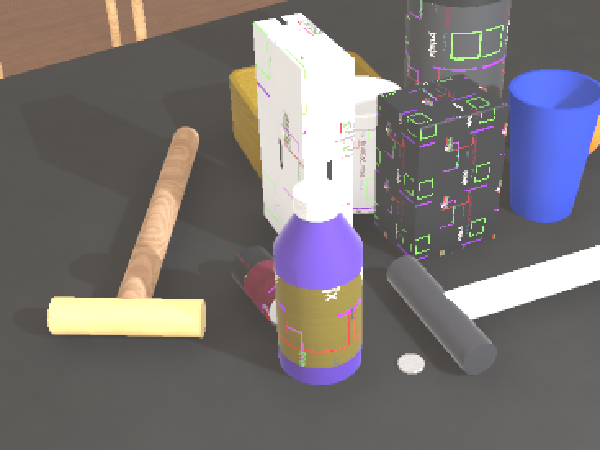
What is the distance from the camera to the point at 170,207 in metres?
0.793

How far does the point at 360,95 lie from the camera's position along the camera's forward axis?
0.787 m

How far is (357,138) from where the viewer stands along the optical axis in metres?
0.767

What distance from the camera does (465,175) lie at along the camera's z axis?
727 millimetres

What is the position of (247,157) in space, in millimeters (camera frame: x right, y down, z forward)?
(-49, -63, 899)

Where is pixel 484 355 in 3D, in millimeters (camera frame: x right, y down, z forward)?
(124, 88, 641)

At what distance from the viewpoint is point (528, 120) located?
744 millimetres

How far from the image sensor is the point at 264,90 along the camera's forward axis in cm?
73.4

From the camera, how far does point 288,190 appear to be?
738mm

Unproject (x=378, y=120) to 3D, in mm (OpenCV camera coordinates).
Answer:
(61, -81, 739)

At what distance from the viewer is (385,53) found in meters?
1.087

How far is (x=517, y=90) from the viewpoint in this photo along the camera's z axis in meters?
0.778

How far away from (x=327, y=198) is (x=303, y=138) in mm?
106

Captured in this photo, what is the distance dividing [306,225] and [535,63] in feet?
1.826
